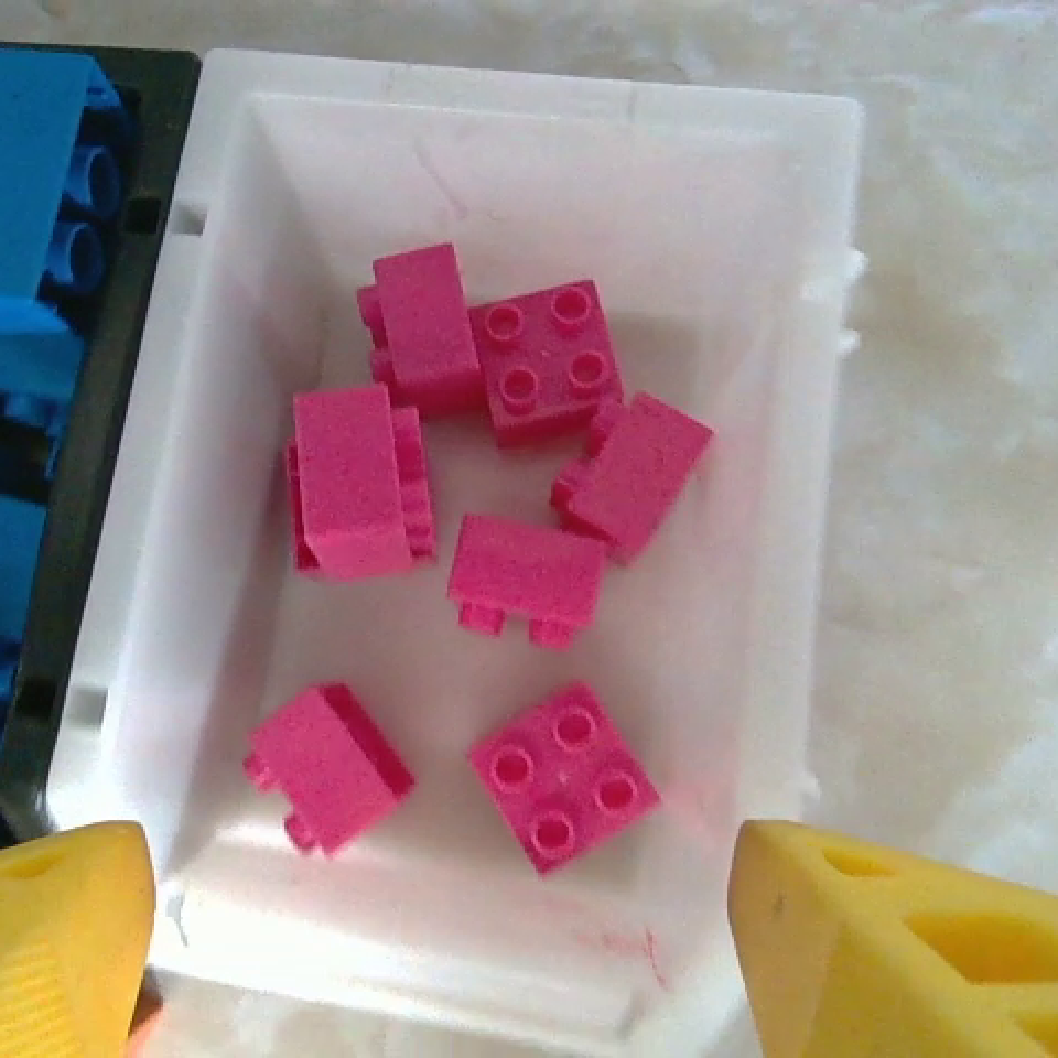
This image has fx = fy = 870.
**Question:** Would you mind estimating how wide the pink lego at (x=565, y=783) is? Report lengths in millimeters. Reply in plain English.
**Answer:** Around 31 mm across.

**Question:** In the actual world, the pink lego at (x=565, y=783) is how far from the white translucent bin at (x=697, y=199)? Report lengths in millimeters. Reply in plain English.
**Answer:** 124 mm

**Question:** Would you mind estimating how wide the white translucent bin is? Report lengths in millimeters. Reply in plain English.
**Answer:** That'd be about 118 mm.

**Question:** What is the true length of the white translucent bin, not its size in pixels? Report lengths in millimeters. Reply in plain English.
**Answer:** I'd guess 184 mm.

